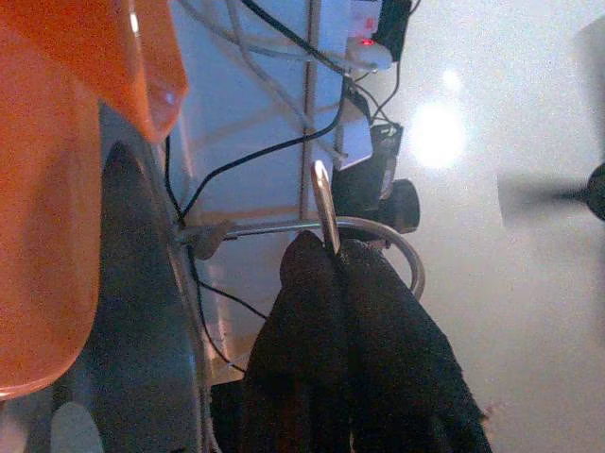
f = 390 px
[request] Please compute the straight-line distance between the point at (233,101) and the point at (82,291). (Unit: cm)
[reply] They're about 37.6cm apart.
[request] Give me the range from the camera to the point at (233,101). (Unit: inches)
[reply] I'd say 18.6in.
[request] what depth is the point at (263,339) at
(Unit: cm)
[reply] I'd estimate 6.5cm.
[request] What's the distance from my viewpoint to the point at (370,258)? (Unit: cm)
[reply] 8.2cm, roughly.
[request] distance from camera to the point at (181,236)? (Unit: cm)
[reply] About 53.1cm.
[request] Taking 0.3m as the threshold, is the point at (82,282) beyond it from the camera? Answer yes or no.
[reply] no
